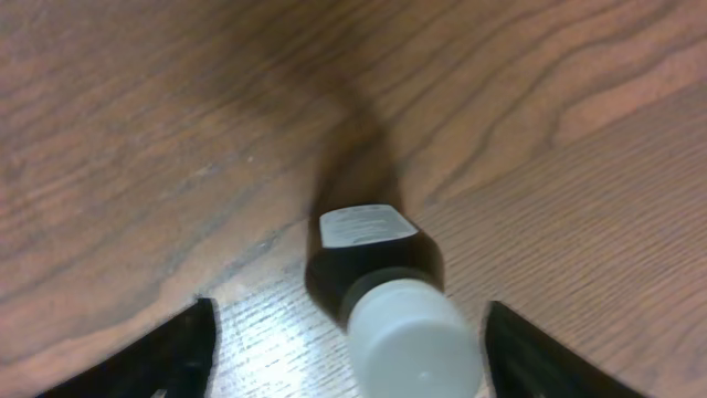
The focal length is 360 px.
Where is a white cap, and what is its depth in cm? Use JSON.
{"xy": [413, 344], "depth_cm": 7.6}
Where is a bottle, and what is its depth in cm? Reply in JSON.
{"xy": [373, 275], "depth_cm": 9.8}
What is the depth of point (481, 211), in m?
0.191
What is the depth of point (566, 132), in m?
0.189
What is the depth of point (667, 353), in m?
0.219
